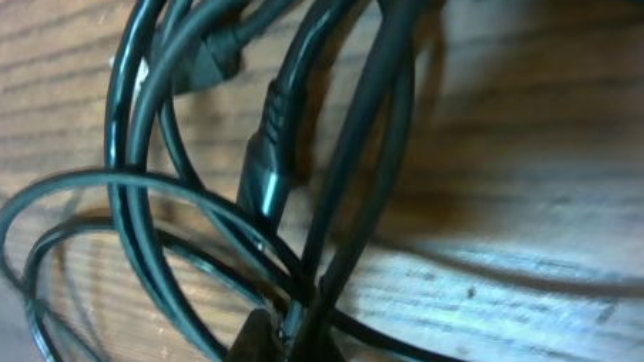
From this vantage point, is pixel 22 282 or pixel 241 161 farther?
pixel 22 282

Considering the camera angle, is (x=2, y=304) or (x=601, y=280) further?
(x=2, y=304)

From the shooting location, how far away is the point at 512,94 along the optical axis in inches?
3.20

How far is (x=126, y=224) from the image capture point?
0.116m

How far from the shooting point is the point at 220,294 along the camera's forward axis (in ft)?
0.429

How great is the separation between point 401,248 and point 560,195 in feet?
0.109

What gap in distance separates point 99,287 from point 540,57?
145mm

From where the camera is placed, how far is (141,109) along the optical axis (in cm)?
9.9

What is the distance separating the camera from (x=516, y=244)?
9.3 centimetres

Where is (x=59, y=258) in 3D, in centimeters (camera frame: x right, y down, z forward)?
(-9.0, 2.7, 15.3)

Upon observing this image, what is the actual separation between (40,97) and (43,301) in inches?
3.43

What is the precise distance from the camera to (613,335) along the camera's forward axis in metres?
0.095

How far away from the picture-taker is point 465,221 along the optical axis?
9.5 cm

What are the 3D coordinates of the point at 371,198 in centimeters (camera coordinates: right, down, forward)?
(1.0, 0.4, 9.5)

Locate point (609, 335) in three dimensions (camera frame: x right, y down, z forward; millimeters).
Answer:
(57, 31, 95)

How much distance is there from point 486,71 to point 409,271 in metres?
0.047

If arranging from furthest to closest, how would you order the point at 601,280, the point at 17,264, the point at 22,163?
1. the point at 17,264
2. the point at 22,163
3. the point at 601,280

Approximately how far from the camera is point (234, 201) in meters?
0.114

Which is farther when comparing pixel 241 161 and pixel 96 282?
pixel 96 282

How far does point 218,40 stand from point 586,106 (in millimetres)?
68

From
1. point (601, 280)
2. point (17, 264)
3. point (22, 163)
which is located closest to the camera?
point (601, 280)

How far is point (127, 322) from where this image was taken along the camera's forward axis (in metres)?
0.155

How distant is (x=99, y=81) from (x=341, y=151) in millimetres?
66
